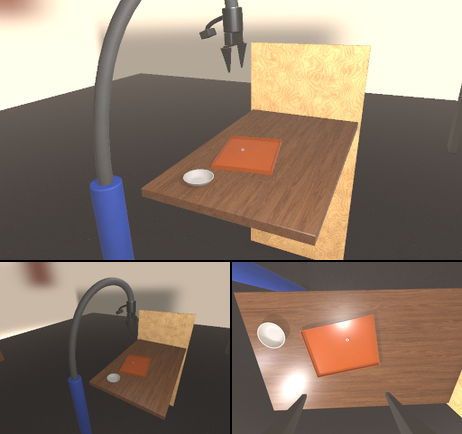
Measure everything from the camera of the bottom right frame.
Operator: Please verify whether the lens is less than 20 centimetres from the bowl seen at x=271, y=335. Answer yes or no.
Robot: no
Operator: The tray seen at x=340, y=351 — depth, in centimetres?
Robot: 42
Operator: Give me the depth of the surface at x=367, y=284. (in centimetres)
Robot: 107
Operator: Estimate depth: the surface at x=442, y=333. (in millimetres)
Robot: 413
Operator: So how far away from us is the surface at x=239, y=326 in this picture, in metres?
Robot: 1.17
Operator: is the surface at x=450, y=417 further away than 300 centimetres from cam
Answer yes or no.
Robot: no
